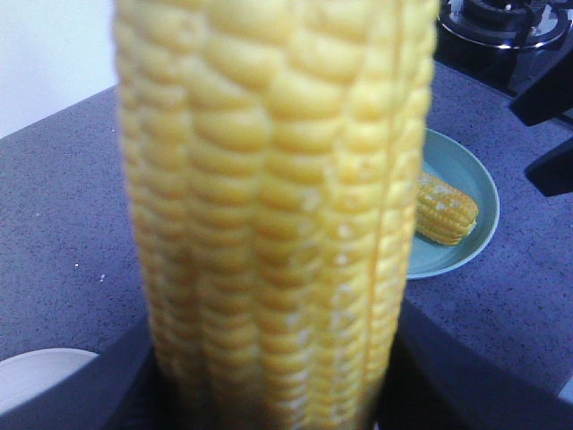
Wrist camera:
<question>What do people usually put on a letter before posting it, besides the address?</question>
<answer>A postage stamp.</answer>
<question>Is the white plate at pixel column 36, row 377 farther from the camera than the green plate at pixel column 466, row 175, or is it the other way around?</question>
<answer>Of the white plate at pixel column 36, row 377 and the green plate at pixel column 466, row 175, the camera is farther from the green plate.</answer>
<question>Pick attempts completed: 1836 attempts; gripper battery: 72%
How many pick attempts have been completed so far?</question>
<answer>1836 pick attempts have been completed.</answer>
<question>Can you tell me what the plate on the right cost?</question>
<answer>I can't tell its price from a photo.</answer>
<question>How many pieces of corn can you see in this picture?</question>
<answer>Two.</answer>
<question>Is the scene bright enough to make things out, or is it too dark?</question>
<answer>It's bright enough.</answer>
